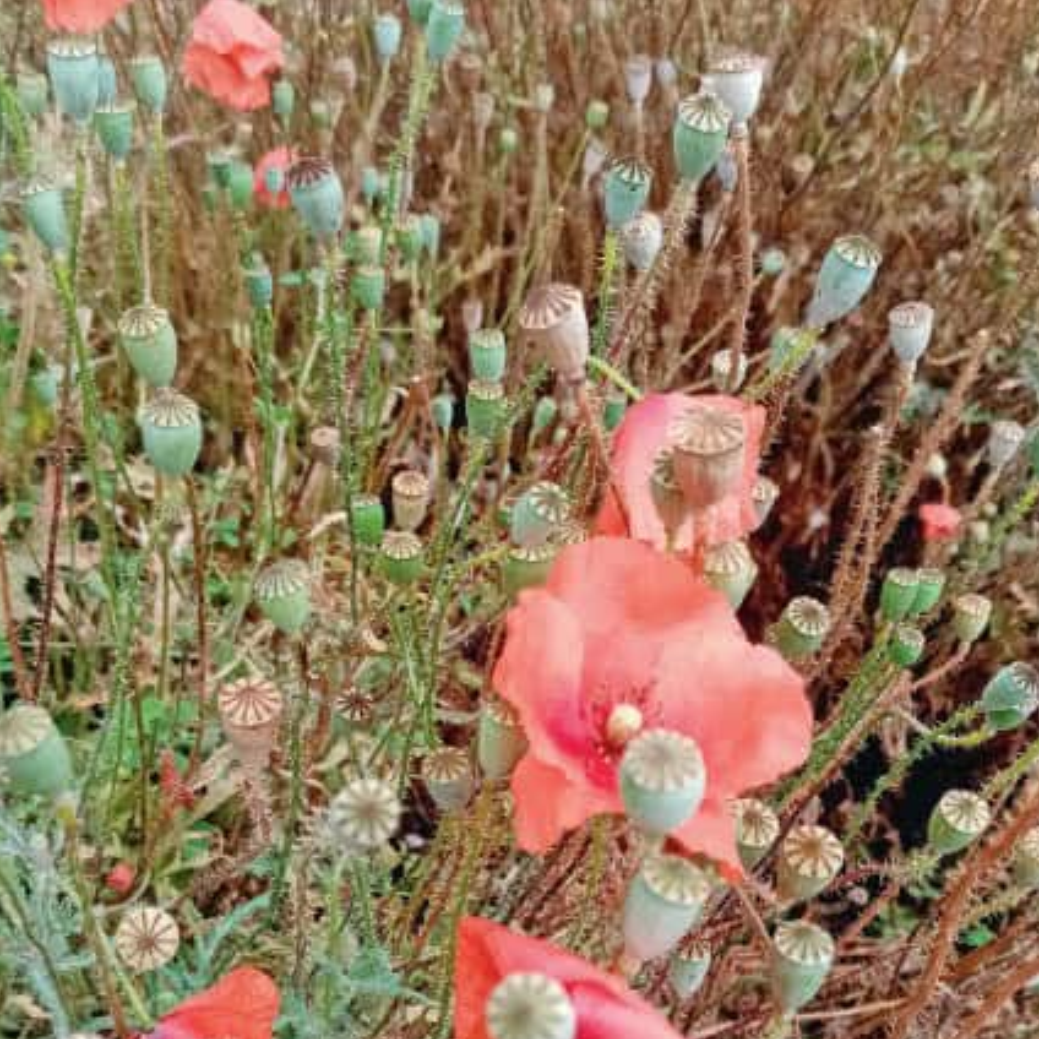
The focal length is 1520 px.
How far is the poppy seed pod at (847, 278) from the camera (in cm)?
32.4
